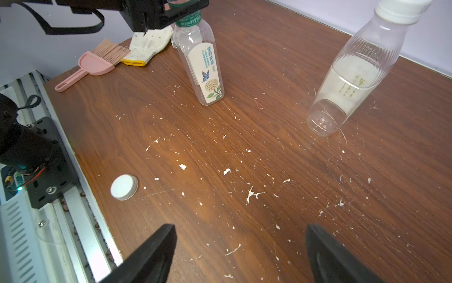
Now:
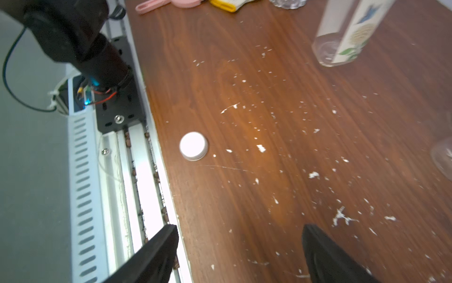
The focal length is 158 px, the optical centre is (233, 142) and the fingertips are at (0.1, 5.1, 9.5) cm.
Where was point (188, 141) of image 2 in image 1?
[118, 184]
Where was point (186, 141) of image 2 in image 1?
[116, 185]
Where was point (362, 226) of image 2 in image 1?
[267, 195]
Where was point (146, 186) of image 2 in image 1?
[88, 239]
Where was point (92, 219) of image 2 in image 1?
out of view
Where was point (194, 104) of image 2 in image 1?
[121, 152]
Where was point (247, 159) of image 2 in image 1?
[173, 180]
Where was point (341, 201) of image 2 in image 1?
[250, 183]
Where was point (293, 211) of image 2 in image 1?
[215, 206]
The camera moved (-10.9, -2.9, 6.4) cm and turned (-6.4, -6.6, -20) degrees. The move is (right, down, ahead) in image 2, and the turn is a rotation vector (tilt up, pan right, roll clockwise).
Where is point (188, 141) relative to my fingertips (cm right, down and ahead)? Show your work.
Same point in image 1: (118, 184)
Lens distortion: small
With the camera's turn undone = (118, 184) rotated by (6.4, 6.6, 20) degrees = (141, 128)
Shift in x = 141 - 188 = -47 px
Pixels from centre = 141 - 233 = -92 px
Depth = (focal length * move right - pixels from centre * move ahead) / shift = (158 * (-10.9) - (-92) * 6.4) / (-47) = (-1722.2 - (-588.8)) / (-47) = -1133.4 / (-47) = 24.1 cm
Right of the camera = (x - centre x) * depth / focal length = (188 - 233) * 24.1 / 158 = -6.9 cm
Down from the camera = (y - centre y) * depth / focal length = (141 - 142) * 24.1 / 158 = -0.2 cm
Offset = (right, down, depth) - fingertips = (-6.9, -0.2, 24.1) - (0.1, 5.1, 9.5) = (-7.0, -5.3, 14.6) cm
Would closing now pinch that exact spot? no
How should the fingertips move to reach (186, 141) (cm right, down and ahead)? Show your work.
Same point in image 1: (116, 185)
Lens distortion: small
With the camera's turn undone = (116, 185) rotated by (6.4, 6.6, 20) degrees = (139, 129)
Shift in x = 139 - 186 = -47 px
Pixels from centre = 139 - 233 = -94 px
Depth = (focal length * move right - pixels from centre * move ahead) / shift = (158 * (-10.9) - (-94) * 6.4) / (-47) = (-1722.2 - (-601.6)) / (-47) = -1120.6 / (-47) = 23.8 cm
Right of the camera = (x - centre x) * depth / focal length = (186 - 233) * 23.8 / 158 = -7.1 cm
Down from the camera = (y - centre y) * depth / focal length = (141 - 142) * 23.8 / 158 = -0.2 cm
Offset = (right, down, depth) - fingertips = (-7.1, -0.2, 23.8) - (0.1, 5.1, 9.5) = (-7.2, -5.3, 14.3) cm
Would closing now pinch that exact spot? no
